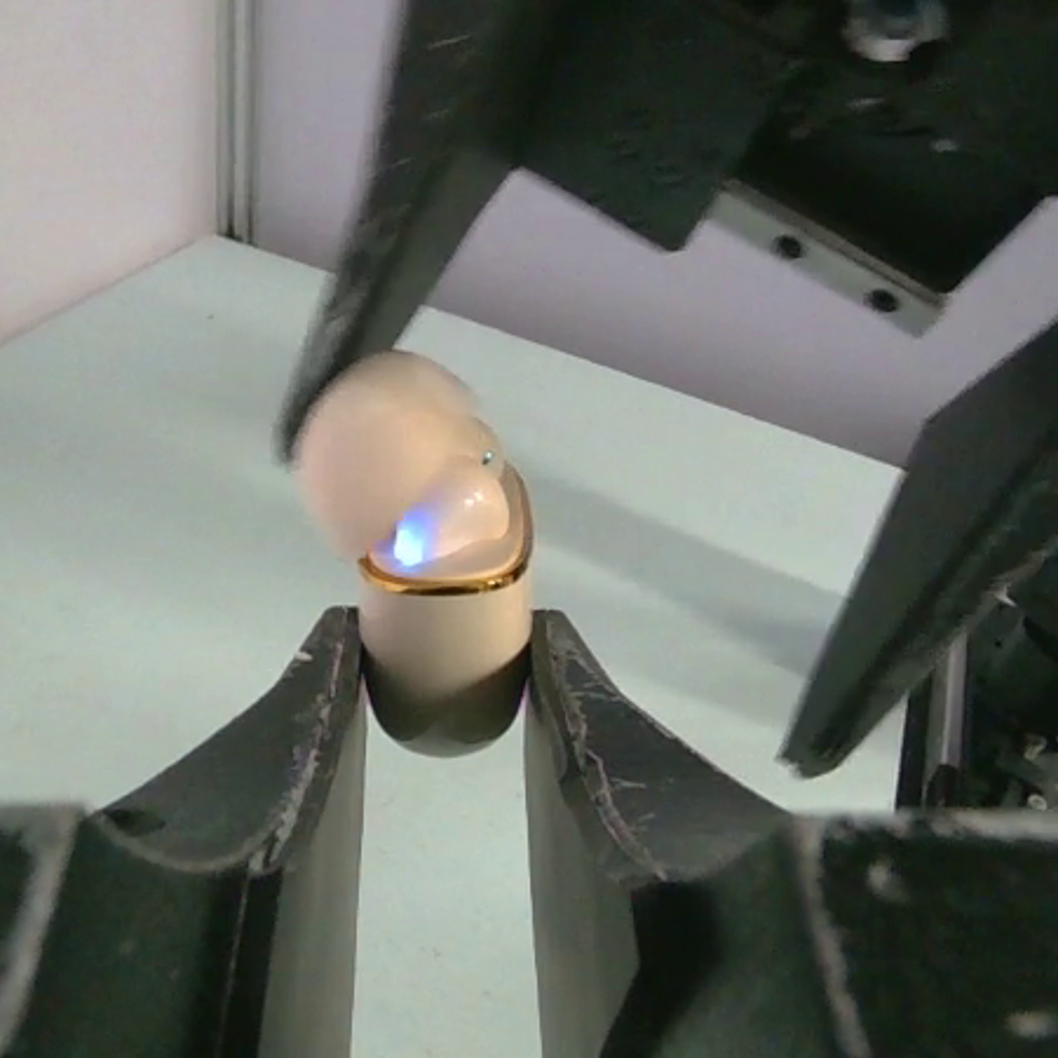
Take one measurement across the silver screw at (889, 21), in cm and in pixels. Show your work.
Actual span ≈ 1.4 cm
Edge pixels: (845, 21), (946, 21)
Span in pixels = 946 - 845 = 101 px
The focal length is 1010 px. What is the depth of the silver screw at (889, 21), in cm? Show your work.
Depth = focal length · actual span / span in pixels = 1010 · 1.4 / 101 = 14.0 cm
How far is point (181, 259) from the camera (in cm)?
94.1
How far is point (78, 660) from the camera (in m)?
0.552
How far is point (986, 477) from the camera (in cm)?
14.5
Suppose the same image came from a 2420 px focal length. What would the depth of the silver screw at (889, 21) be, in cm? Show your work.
Depth = focal length · actual span / span in pixels = 2420 · 1.4 / 101 = 33.5 cm
